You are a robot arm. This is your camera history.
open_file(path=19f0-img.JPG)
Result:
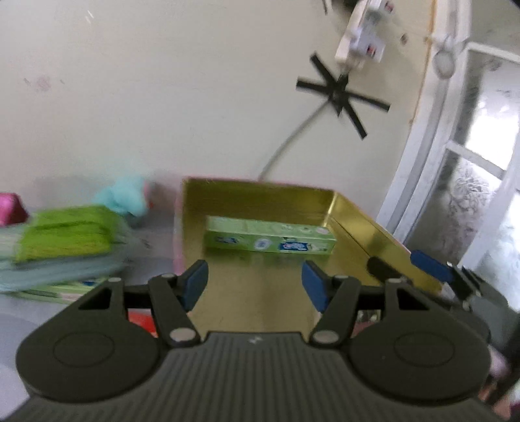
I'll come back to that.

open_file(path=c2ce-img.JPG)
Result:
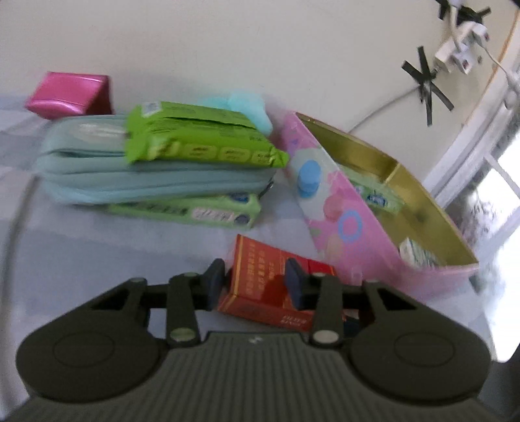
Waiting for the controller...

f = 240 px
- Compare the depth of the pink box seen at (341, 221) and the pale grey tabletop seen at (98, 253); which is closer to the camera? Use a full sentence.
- Of the two, the pink box seen at (341, 221) and the pale grey tabletop seen at (98, 253), the one nearest the camera is the pale grey tabletop.
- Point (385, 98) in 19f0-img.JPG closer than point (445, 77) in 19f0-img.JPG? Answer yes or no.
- no
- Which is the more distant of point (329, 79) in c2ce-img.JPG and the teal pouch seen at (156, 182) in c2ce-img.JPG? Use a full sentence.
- Between point (329, 79) in c2ce-img.JPG and the teal pouch seen at (156, 182) in c2ce-img.JPG, the greater distance from the camera belongs to point (329, 79) in c2ce-img.JPG.
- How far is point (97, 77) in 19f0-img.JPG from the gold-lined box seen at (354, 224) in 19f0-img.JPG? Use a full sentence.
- Measured point to point, point (97, 77) in 19f0-img.JPG and the gold-lined box seen at (354, 224) in 19f0-img.JPG are 51.2 cm apart.
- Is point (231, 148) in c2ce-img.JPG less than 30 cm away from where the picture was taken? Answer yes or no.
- yes
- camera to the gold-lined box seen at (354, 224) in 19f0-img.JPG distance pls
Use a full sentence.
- The distance from the camera to the gold-lined box seen at (354, 224) in 19f0-img.JPG is 42.8 cm.
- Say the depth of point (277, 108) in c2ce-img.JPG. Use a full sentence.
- The estimated depth of point (277, 108) in c2ce-img.JPG from the camera is 38.9 cm.
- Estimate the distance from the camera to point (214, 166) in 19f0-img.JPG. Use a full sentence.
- From where the picture was taken, point (214, 166) in 19f0-img.JPG is about 42.5 cm away.
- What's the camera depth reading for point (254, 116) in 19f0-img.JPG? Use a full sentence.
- From where the picture was taken, point (254, 116) in 19f0-img.JPG is about 40.0 cm away.
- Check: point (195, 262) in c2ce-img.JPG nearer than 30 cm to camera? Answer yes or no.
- yes
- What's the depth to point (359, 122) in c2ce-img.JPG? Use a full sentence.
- The distance from the camera to point (359, 122) in c2ce-img.JPG is 43.2 cm.
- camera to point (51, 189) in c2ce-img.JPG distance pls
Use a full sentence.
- Seen from the camera, point (51, 189) in c2ce-img.JPG lies at a depth of 14.4 cm.
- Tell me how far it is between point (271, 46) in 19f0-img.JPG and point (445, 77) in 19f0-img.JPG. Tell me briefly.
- Point (271, 46) in 19f0-img.JPG and point (445, 77) in 19f0-img.JPG are 30.7 cm apart.
